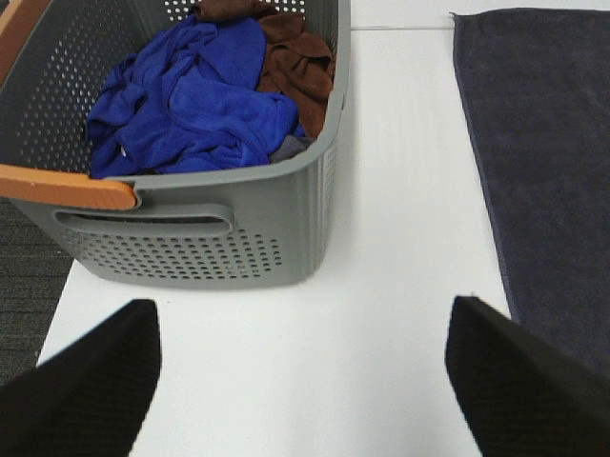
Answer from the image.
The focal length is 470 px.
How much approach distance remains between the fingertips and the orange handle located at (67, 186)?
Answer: 0.16 m.
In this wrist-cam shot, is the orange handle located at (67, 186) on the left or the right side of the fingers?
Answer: Left.
